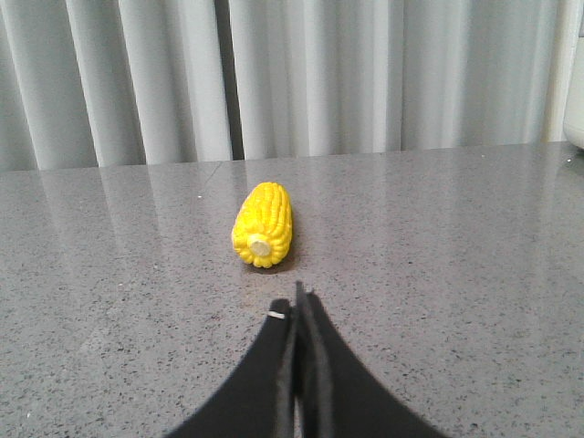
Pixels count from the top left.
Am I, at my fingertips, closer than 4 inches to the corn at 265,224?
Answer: no
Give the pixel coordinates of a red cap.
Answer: I don't see a red cap.
